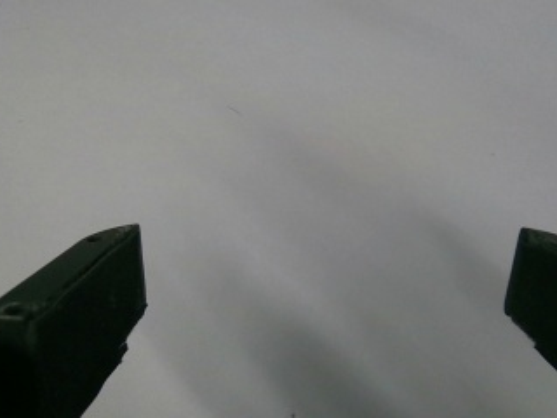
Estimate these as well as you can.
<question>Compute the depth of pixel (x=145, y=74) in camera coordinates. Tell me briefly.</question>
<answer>Maybe 20.1 cm.</answer>
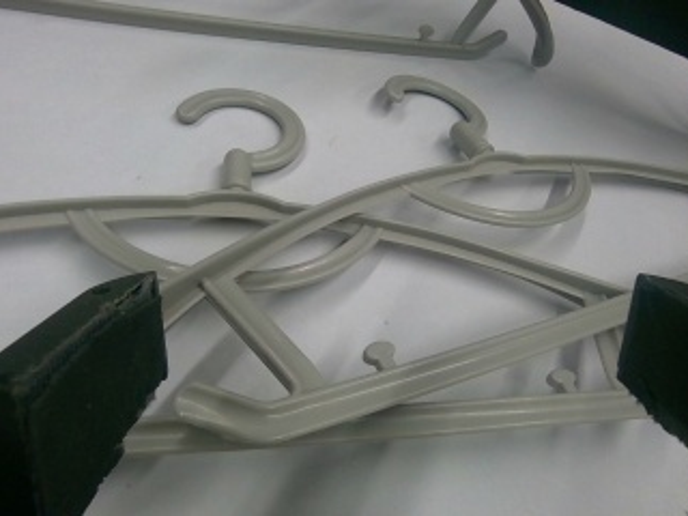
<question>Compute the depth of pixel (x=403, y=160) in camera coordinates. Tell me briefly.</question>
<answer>Maybe 25.3 cm.</answer>
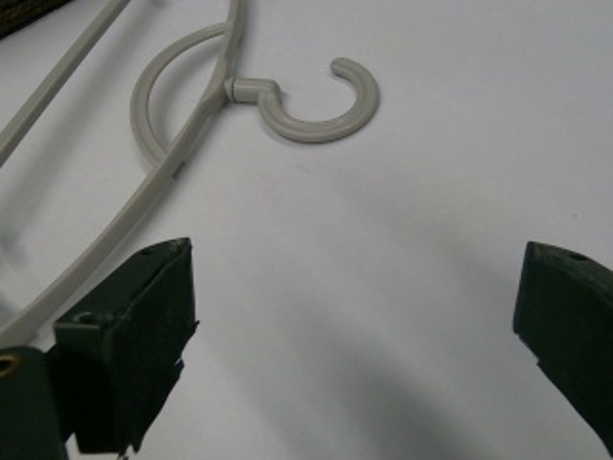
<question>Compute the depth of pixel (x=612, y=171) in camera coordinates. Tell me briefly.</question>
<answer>Maybe 17.7 cm.</answer>
